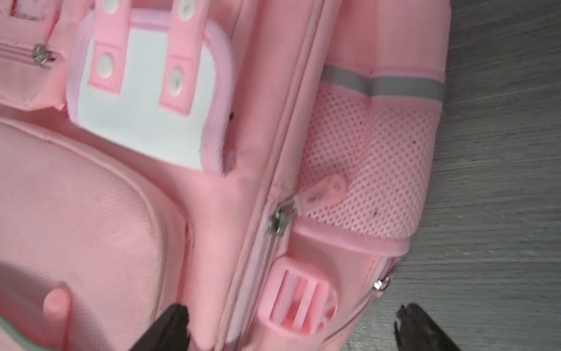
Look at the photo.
Q: Can you see the bag?
A: yes
